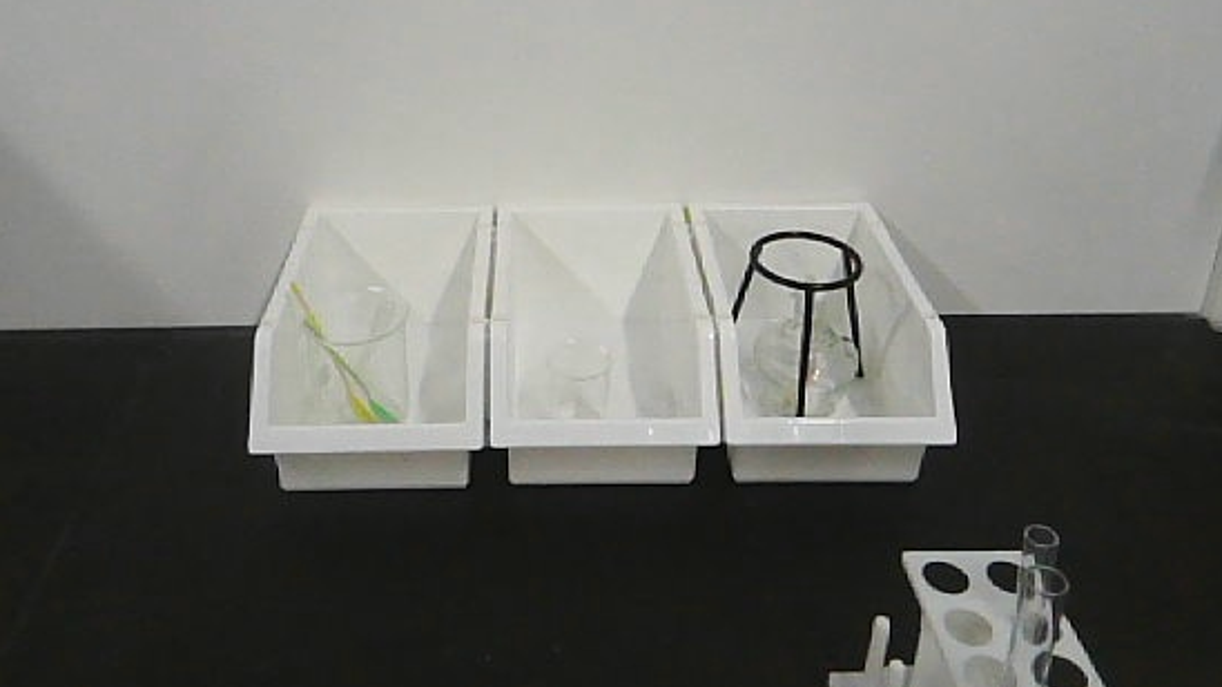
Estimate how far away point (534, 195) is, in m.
0.914
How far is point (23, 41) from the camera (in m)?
0.853
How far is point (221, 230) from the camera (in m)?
0.916
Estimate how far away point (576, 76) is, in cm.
87.2
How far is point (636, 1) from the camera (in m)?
0.848
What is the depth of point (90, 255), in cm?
92.7
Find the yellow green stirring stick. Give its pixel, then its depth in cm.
(366, 409), 83.0 cm
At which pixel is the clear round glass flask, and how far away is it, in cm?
(830, 357), 85.2 cm
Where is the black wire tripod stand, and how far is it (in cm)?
(754, 266), 92.0 cm
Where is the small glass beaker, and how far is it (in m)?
(578, 371), 0.880 m
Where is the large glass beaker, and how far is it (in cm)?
(348, 337), 92.7 cm
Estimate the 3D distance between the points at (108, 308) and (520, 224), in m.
0.368
